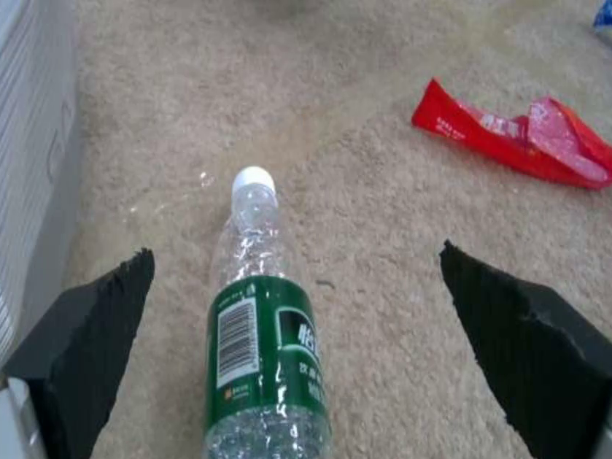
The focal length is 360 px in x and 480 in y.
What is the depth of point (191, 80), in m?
0.363
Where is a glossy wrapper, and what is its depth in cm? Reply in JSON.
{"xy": [518, 139], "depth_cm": 36.1}
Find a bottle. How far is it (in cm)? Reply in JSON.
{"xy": [262, 351], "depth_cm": 16.3}
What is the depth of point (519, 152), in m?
0.355
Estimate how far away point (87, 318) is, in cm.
8.6
